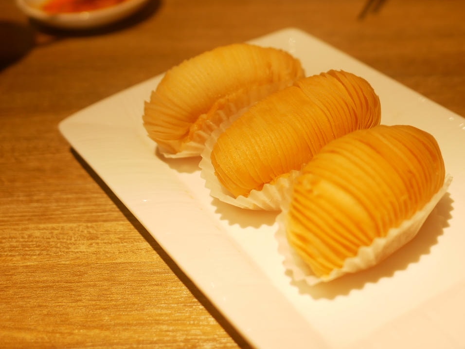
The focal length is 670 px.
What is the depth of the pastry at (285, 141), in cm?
28.9
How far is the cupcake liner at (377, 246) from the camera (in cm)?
26.2
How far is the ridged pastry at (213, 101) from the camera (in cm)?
31.5
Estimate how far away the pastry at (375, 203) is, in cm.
25.7
